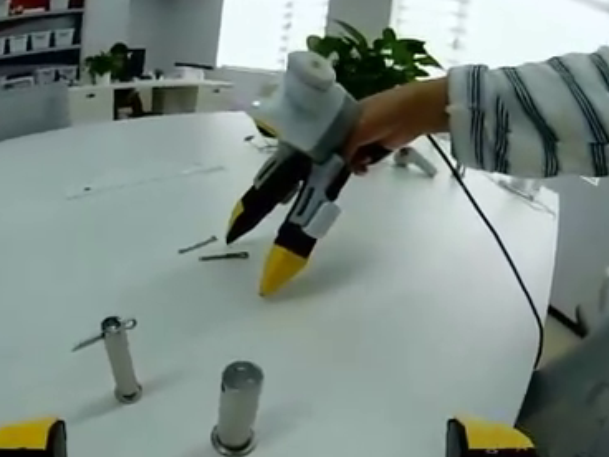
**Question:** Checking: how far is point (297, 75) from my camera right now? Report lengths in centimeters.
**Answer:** 24.4 centimeters.

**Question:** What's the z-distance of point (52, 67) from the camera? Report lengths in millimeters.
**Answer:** 3472 millimeters.

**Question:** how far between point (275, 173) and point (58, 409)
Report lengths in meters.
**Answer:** 0.278 meters.

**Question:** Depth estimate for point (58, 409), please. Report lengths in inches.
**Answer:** 6.2 inches.

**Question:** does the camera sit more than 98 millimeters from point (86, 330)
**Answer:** Yes.

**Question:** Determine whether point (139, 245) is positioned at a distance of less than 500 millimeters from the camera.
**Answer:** Yes.

